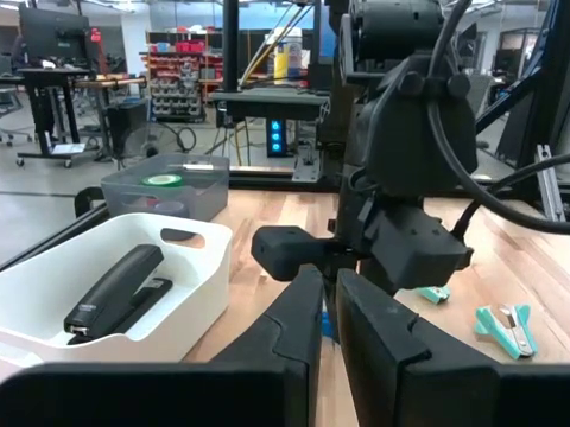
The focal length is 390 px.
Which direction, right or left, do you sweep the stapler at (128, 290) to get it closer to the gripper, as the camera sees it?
Right.
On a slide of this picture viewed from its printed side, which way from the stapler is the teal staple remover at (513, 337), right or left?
Right.
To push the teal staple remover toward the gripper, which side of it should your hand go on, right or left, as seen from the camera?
Right.
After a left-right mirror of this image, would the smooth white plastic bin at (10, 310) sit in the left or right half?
Right.
